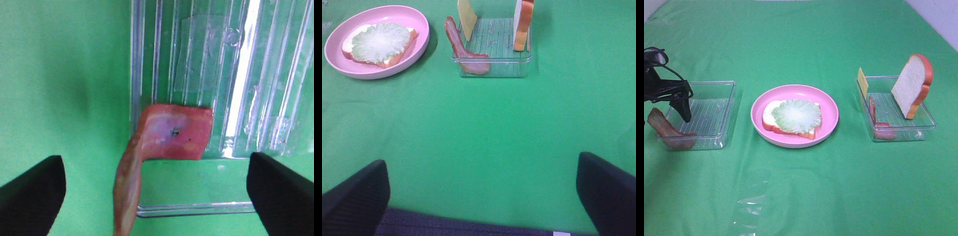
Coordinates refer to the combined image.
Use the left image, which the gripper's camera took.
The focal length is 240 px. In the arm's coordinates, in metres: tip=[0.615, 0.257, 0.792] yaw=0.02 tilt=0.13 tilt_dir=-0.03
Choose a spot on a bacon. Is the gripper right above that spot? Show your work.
Bacon: at (172, 137)
Going straight down, the gripper lands at: (145, 127)
Gap right in the image ≈ 0.021 m
Gap up in the image ≈ -0.012 m
Image right, in the arm's axes = (cos(yaw), sin(yaw)) = (cos(0.02), sin(0.02)) = (1.000, 0.020)
Image up, in the arm's axes = (-sin(yaw), cos(yaw)) = (-0.020, 1.000)
Move = gap right × image right + gap up × image up = 0.021 × (1.000, 0.020) + (-0.012) × (-0.020, 1.000) = (0.021, -0.012) m
New position = tip + move = (0.615, 0.257) + (0.021, -0.012) = (0.636, 0.245) m
Length of the move = √(0.021² + (-0.012)²) = 0.024 m
Lined up (within 0.02 m)? 0.024 ≥ 0.02, so no
